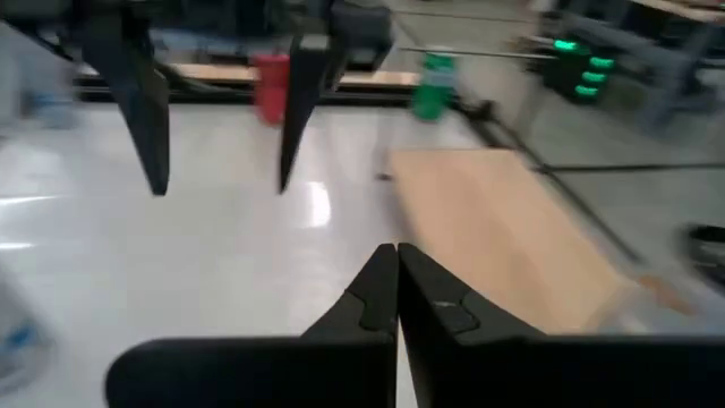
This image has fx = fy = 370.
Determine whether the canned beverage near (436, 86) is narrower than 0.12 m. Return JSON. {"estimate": true}
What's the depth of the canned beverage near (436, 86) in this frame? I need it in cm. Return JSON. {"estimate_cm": 63.5}
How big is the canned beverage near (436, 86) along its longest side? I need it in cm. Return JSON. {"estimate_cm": 12.1}
